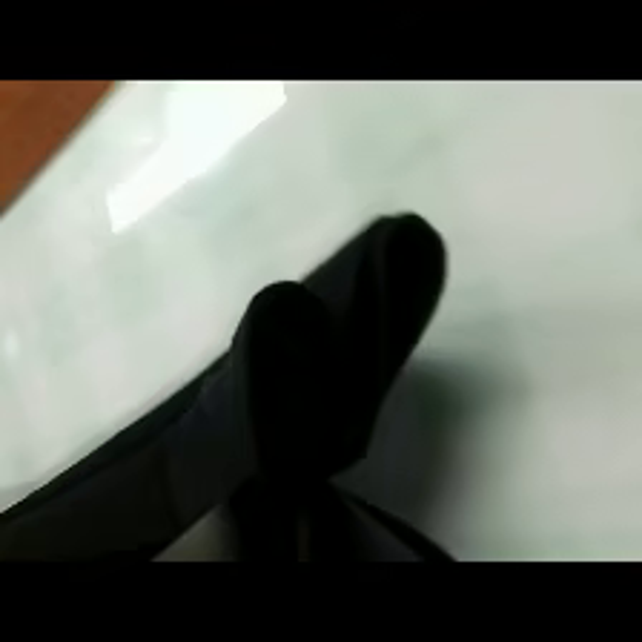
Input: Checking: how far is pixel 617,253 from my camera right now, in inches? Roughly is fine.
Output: ~7 inches
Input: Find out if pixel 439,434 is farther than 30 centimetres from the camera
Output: no
